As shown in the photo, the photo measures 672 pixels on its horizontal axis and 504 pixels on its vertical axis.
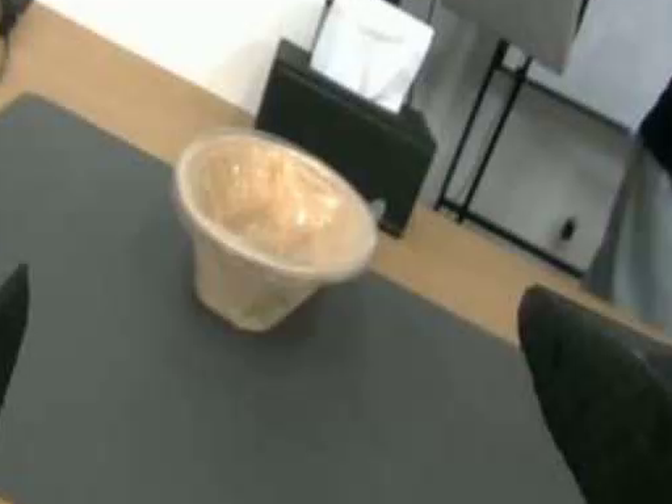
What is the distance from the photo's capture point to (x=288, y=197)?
0.567 meters

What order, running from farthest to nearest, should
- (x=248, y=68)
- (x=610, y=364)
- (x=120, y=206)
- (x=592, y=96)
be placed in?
(x=592, y=96), (x=248, y=68), (x=120, y=206), (x=610, y=364)

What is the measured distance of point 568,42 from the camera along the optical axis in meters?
1.894

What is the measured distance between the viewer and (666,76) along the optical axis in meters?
2.898

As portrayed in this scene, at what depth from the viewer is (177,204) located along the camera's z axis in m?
0.417

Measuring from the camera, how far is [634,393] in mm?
102

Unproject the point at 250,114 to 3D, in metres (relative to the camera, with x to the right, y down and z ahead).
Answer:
(-0.123, -0.142, 0.892)

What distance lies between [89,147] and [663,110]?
1.274 metres

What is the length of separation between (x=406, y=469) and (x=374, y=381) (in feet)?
0.246

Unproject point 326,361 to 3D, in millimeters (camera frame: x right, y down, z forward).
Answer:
(-10, 63, 491)

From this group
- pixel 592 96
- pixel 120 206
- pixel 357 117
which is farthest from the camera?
pixel 592 96

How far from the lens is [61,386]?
0.340 metres

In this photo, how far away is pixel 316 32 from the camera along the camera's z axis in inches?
32.57

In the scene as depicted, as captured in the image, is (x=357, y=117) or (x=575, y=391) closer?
(x=575, y=391)

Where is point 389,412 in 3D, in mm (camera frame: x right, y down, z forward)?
(37, 90, 481)

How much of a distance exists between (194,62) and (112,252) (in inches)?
18.20

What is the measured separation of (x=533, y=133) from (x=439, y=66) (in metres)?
0.471

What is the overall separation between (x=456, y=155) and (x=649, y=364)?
3.025 metres

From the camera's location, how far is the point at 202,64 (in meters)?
0.878

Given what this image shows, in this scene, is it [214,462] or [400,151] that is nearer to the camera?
[214,462]

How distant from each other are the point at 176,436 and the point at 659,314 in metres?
1.285

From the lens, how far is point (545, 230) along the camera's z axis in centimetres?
317.8

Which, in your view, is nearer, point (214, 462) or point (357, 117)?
point (214, 462)
